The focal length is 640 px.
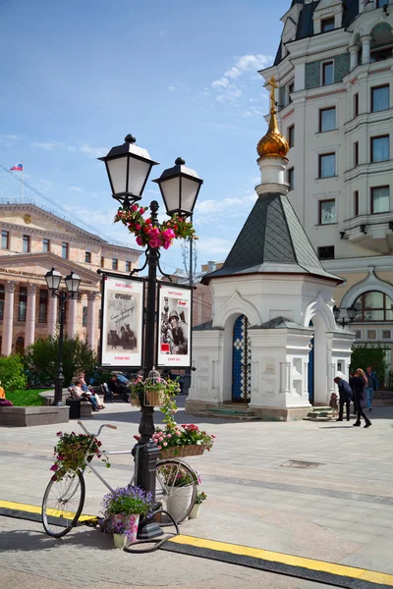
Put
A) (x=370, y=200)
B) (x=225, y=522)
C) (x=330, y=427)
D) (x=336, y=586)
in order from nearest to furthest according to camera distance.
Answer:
(x=336, y=586)
(x=225, y=522)
(x=330, y=427)
(x=370, y=200)

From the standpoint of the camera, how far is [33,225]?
3076 inches

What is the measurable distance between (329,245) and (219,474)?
29.5 m

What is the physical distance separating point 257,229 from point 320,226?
16.9 metres

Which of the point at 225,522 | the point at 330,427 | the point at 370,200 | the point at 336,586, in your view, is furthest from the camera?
the point at 370,200

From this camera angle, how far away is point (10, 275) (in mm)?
73125

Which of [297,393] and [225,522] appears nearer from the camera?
[225,522]

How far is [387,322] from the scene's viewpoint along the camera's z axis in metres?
35.6

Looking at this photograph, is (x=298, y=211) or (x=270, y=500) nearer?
(x=270, y=500)

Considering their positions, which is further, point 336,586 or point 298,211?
point 298,211

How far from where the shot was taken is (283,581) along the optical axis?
5.59m

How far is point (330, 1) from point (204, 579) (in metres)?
40.4

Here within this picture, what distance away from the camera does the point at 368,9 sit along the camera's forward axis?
36344 millimetres

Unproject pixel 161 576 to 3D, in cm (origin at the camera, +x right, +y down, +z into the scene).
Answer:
(-31, 251, 566)

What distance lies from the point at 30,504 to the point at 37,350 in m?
27.5

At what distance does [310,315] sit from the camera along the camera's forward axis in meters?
21.7

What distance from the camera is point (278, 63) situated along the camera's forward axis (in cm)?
4303

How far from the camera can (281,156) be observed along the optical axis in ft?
78.4

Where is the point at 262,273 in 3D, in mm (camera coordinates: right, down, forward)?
(2179, -694, 20969)

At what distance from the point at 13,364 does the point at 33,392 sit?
5.98 feet

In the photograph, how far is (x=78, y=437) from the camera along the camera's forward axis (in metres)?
7.17

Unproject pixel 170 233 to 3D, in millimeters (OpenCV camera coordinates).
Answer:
(-311, -735, 7637)

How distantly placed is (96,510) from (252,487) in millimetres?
2658
